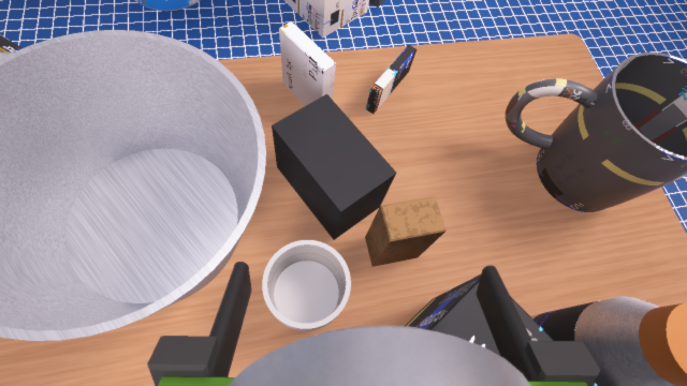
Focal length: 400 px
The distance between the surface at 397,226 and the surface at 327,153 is 2.2 inches.
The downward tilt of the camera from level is 66 degrees.
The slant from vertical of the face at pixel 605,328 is 24 degrees.
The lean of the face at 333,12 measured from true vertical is 0 degrees.
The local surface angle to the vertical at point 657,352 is 0 degrees.
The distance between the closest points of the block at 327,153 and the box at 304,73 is 0.6 inches.
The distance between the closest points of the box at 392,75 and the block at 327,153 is 1.6 inches.
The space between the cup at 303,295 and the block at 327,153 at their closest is 0.6 inches.
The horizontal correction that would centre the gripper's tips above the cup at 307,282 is 0.9 inches.
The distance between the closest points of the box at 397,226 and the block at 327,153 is 0.4 inches.
